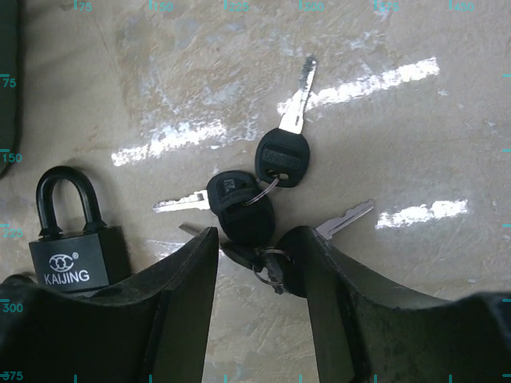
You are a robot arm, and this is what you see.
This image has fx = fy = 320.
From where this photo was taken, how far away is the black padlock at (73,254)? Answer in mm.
173
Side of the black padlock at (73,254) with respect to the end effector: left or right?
left
